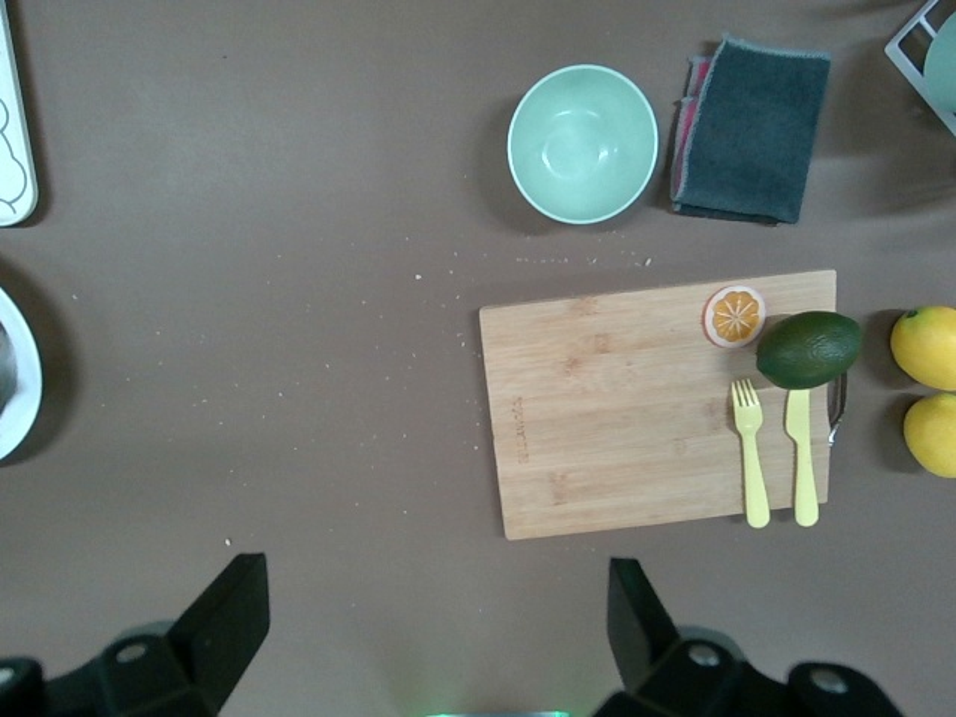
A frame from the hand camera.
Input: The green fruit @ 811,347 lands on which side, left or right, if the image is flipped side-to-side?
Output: left
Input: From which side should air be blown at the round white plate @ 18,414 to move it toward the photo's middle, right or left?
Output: left
